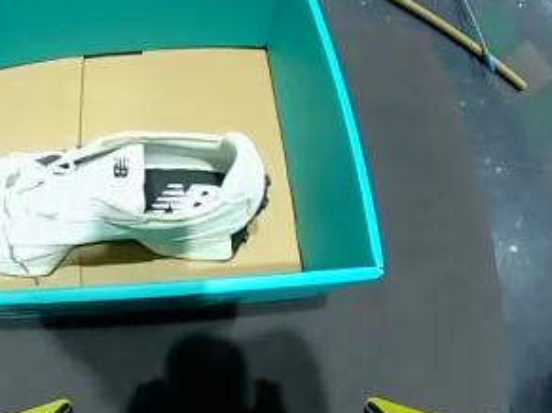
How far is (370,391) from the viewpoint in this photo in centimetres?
37.2

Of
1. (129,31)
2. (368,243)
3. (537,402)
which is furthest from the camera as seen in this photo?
(537,402)

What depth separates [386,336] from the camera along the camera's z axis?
0.395 m

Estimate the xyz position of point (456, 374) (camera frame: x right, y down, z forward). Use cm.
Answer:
(21.7, 18.4, 40.6)

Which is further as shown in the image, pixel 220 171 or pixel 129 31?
pixel 129 31

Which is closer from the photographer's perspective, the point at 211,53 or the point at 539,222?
the point at 211,53

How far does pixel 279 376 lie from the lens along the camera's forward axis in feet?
1.159

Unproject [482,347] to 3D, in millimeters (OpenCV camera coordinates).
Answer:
(261, 161, 428)

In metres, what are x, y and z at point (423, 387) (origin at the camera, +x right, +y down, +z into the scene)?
(0.170, 0.190, 0.390)

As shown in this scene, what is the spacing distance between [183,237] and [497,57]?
7.577 ft

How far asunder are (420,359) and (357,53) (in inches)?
15.20

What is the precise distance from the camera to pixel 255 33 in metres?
0.427

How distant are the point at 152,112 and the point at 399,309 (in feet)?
1.087

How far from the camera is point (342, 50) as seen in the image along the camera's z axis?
0.505 meters

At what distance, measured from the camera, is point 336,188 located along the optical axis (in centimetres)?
30.9

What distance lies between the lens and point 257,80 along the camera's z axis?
44.0 cm

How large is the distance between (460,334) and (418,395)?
0.090m

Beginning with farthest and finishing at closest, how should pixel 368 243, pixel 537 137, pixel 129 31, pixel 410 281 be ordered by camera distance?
pixel 537 137 > pixel 410 281 > pixel 129 31 > pixel 368 243

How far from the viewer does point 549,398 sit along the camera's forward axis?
1.369 metres

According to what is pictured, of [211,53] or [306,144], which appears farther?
[211,53]

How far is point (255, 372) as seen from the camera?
0.348 m

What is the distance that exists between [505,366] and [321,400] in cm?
26.8

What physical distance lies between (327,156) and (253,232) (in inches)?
4.35
